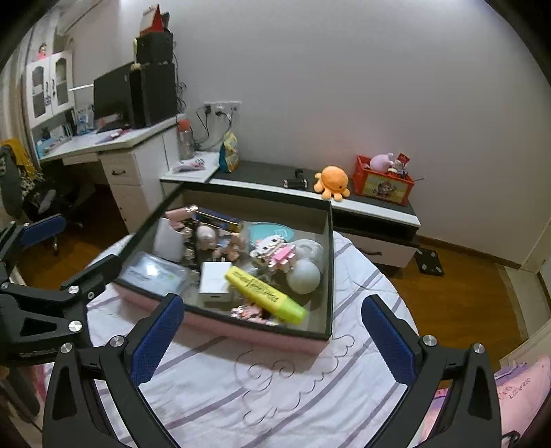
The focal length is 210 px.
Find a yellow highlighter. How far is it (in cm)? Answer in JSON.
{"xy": [265, 289], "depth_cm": 22.5}
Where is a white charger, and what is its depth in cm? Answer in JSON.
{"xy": [215, 277], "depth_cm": 25.4}
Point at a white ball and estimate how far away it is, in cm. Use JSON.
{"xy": [305, 276], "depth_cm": 24.1}
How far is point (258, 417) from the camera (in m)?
0.155
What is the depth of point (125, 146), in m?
0.758
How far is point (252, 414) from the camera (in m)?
0.157
